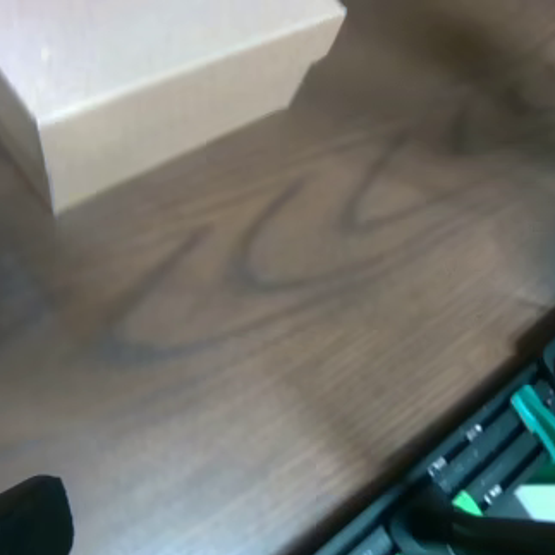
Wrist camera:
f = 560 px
Determine whether the box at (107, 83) is within 10 cm of the end-effector fingertips. Reply YES or NO.
NO

